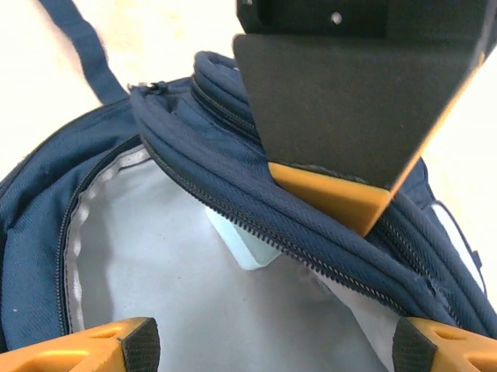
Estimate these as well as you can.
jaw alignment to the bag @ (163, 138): Left by 0.035 m, up by 0.044 m
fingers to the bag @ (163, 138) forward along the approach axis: 0.037 m
